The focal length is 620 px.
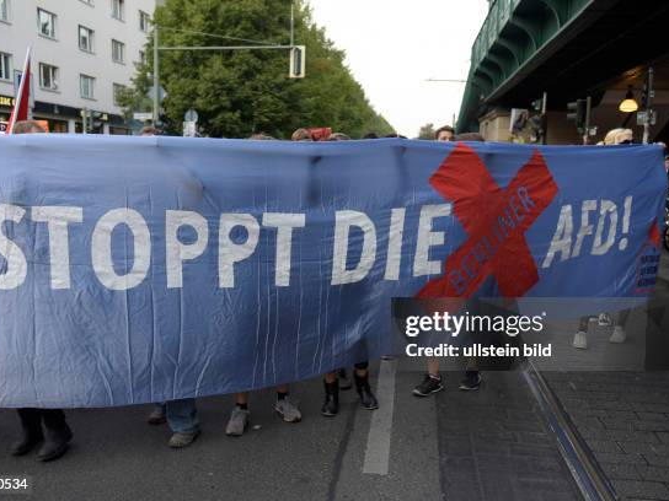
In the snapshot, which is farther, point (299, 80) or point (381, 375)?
point (299, 80)

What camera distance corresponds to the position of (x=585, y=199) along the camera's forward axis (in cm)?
459

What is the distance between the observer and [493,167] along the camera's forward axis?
4267 mm

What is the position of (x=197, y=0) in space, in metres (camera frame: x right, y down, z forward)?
(-7.30, -13.31, 32.65)

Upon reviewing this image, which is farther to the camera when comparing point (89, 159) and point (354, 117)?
point (354, 117)

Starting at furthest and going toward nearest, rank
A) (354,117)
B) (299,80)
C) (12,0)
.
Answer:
(354,117) > (299,80) > (12,0)

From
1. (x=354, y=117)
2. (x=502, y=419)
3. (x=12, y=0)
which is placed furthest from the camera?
(x=354, y=117)

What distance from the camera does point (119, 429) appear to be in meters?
3.87

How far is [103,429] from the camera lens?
3.86m

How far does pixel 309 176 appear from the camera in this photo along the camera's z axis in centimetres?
372

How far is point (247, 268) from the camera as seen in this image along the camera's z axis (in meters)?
3.59

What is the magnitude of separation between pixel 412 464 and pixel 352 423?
685mm

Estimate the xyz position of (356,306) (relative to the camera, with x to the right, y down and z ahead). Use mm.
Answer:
(136, 354, 3907)

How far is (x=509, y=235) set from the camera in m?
4.35

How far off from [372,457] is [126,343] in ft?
5.00

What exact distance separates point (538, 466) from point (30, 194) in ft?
10.2

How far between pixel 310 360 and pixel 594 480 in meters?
1.68

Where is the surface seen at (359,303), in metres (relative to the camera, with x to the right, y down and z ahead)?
(0.16, 0.34, 3.92)

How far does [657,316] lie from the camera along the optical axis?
577 centimetres

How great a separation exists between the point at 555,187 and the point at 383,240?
1.47 m

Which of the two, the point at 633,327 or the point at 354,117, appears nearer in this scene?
the point at 633,327

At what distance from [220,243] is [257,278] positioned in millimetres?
300

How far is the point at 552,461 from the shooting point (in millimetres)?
3444
